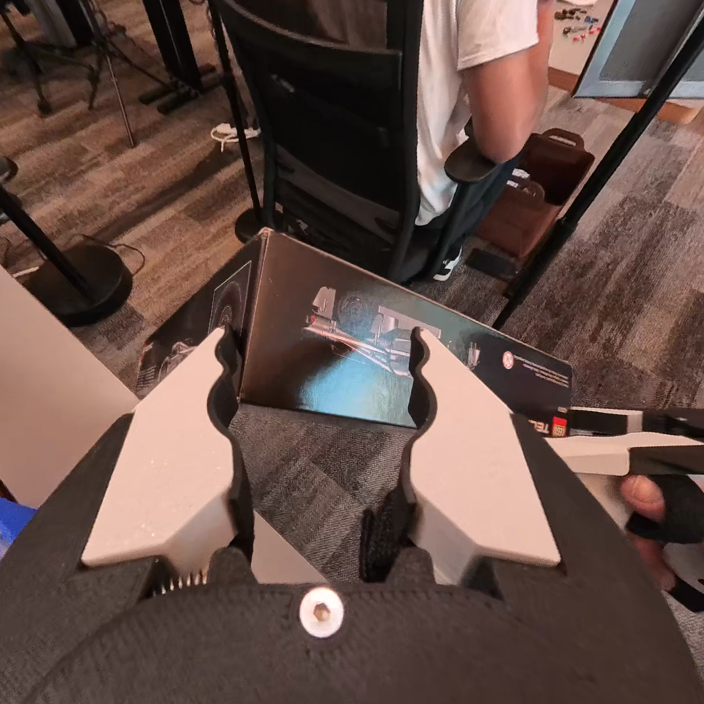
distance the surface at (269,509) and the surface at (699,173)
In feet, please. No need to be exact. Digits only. 8
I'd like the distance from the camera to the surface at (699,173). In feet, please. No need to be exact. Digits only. 6
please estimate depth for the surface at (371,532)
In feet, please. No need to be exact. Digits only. 2
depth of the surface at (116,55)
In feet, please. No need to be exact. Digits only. 8
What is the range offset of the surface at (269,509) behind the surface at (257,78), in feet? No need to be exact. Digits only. 1
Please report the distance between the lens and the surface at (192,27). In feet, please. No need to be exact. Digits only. 9
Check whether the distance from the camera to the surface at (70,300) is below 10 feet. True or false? True.
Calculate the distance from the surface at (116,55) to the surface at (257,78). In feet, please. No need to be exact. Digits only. 9
